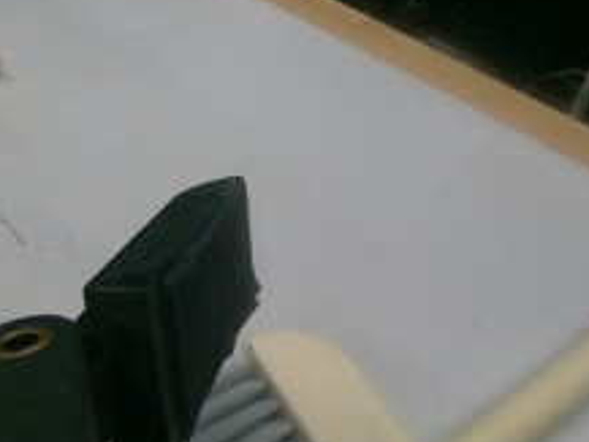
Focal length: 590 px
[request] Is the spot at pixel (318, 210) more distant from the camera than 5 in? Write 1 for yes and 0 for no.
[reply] 1
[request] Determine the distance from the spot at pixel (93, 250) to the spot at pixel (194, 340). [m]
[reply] Just about 0.219 m.
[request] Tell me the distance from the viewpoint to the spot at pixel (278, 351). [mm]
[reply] Depth: 229 mm.
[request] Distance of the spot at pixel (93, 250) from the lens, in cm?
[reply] Somewhere near 28.5 cm.
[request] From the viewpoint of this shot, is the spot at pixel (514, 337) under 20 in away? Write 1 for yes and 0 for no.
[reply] 1
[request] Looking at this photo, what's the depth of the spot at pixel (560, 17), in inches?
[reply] Approximately 62.2 in.
